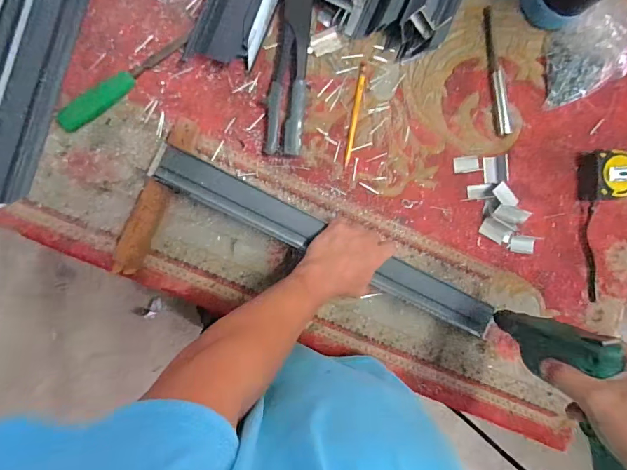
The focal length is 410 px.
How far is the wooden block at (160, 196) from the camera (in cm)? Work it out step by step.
Edge pixels: (190, 120), (119, 274)
Real span ≈ 22.7 cm
Span in pixels = √((190 - 119)² + (274 - 120)²) = 170 px
Depth = focal length · real span / span in pixels = 410 · 22.7 / 170 = 54.7 cm
